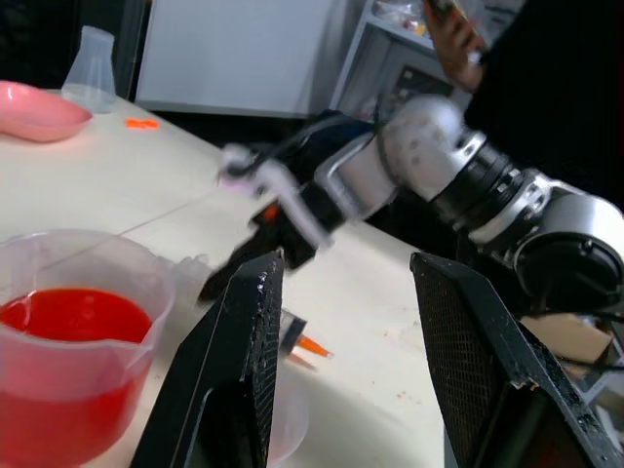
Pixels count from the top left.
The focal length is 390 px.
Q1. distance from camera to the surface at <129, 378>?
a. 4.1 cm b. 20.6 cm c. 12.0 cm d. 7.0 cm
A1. b

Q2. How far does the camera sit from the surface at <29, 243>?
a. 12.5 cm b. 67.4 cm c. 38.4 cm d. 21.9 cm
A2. d

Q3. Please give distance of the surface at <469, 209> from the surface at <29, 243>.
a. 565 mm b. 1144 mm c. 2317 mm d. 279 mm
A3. d

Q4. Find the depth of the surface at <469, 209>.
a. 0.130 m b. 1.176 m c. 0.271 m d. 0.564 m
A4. c

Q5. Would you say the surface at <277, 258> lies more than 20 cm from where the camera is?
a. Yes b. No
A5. b

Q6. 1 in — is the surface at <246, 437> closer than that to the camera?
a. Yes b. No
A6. b

